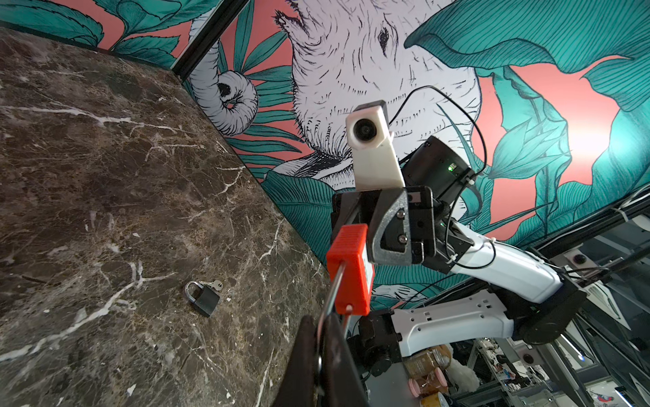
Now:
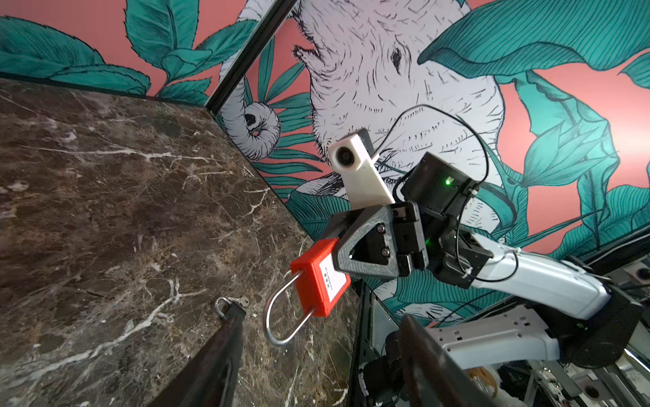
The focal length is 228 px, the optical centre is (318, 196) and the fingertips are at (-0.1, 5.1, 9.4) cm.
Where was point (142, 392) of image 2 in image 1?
[98, 388]
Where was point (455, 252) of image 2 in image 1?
[444, 238]
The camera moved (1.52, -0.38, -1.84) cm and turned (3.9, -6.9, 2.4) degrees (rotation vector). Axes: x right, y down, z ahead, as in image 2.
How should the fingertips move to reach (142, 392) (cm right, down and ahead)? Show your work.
In image 1: (98, 388)
Lens distortion: small, but non-square pixels can throw off triangulation
Estimated depth ≈ 23.4 cm
Right of the camera ≈ -18.1 cm
Down from the camera ≈ 18.8 cm
From the fingertips = (right, down, depth) - fingertips = (-18.1, 18.8, 23.4) - (-0.1, 5.1, 9.4) = (-18.0, 13.7, 14.0) cm
Would closing now pinch that exact spot? no
